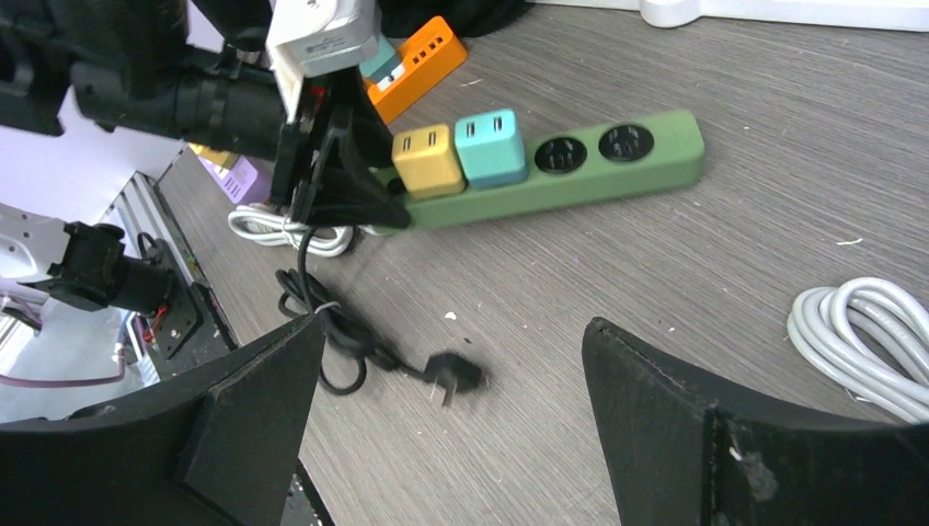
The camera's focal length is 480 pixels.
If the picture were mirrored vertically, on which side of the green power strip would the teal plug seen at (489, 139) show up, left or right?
Left
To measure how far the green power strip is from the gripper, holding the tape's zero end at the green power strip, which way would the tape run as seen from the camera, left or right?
Left
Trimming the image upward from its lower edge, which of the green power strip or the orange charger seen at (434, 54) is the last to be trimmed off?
The orange charger
